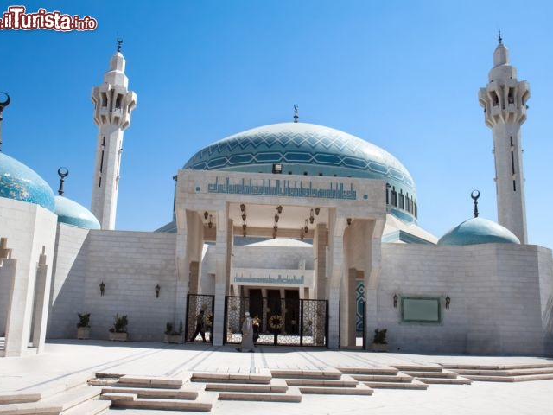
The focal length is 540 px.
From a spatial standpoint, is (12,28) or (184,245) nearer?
(12,28)

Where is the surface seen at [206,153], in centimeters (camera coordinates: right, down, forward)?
(-446, -342, 3442)

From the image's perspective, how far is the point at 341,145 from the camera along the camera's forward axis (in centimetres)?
3171

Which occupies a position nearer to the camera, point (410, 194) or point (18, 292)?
point (18, 292)

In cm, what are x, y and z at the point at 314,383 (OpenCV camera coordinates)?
(65, 304, 939)

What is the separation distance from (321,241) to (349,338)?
11.9ft

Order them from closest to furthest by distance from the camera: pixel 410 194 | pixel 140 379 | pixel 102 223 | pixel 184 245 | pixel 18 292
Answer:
pixel 140 379 < pixel 18 292 < pixel 184 245 < pixel 102 223 < pixel 410 194

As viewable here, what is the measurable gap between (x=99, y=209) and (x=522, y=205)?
2034cm

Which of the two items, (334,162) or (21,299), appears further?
(334,162)

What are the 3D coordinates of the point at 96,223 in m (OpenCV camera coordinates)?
(-6.30, 0.56, 19.04)

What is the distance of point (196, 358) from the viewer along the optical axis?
12.0 metres

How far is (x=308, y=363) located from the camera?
11.5m

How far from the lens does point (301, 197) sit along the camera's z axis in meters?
16.7

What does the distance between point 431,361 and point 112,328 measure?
9.63 metres

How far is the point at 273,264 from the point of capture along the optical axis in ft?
92.3

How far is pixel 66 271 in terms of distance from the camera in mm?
17115

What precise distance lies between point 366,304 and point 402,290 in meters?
1.39

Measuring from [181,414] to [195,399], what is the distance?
1.92 ft

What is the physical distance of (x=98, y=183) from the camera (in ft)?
87.6

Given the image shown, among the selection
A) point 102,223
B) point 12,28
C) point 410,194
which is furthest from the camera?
point 410,194

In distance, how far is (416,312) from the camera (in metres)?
17.6

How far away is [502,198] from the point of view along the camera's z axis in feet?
86.3

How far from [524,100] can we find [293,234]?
1413 cm
